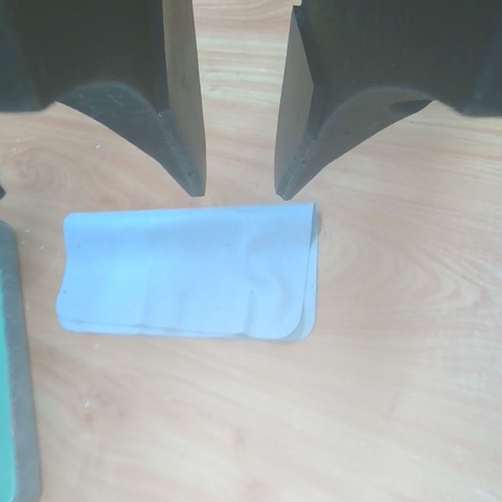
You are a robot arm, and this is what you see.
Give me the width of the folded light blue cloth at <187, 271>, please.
about 6.7 centimeters
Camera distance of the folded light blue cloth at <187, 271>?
about 22.7 centimeters
